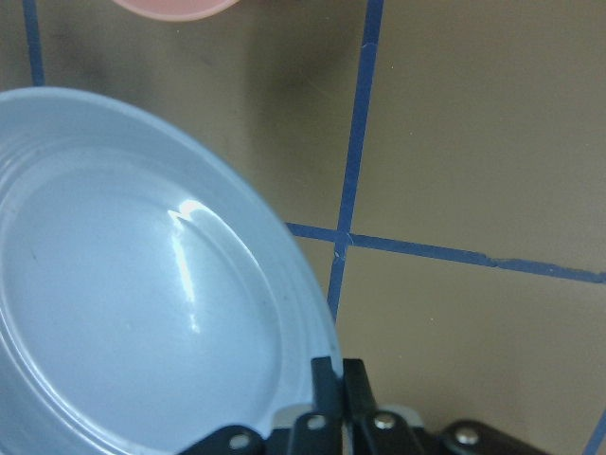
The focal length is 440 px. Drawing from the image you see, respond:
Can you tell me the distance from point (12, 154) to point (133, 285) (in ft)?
0.223

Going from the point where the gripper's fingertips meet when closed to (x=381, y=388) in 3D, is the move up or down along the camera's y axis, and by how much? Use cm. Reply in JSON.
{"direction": "down", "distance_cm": 8.0}

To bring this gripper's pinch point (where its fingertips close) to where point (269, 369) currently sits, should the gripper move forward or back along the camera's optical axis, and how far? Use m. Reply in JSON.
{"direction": "forward", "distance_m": 0.024}

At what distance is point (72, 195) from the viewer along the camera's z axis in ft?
0.579

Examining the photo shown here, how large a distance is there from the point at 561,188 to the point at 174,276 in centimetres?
26.0

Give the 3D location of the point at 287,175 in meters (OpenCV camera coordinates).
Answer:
(-0.012, -0.039, 0.321)

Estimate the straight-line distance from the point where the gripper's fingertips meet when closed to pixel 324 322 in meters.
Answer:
0.024

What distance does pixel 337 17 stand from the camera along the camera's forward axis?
0.279 metres

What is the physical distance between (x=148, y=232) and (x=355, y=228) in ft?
0.590

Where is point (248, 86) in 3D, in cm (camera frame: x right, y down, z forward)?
(-3.8, -9.8, 30.3)

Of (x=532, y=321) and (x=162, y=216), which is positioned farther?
(x=532, y=321)

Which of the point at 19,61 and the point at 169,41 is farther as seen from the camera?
the point at 19,61

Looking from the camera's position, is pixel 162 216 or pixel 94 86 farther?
pixel 94 86

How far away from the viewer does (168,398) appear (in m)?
0.199

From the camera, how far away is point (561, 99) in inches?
10.94

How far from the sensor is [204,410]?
198 mm

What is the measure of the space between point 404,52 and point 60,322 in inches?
9.70

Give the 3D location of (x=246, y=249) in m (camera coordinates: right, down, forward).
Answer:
(-0.023, 0.008, 0.172)

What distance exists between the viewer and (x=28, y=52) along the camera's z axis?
317 mm

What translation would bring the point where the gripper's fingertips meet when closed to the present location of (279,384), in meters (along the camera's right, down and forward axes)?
(-0.022, 0.007, 0.023)

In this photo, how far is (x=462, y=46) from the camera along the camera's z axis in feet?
0.901

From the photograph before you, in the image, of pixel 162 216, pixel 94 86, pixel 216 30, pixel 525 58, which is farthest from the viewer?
pixel 94 86

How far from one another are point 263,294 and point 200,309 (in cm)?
3.0

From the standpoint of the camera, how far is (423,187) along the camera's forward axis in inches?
12.22

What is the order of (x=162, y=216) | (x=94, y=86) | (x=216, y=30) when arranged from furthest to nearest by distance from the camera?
(x=94, y=86) > (x=216, y=30) > (x=162, y=216)

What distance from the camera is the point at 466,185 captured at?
306mm

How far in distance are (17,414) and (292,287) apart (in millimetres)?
141
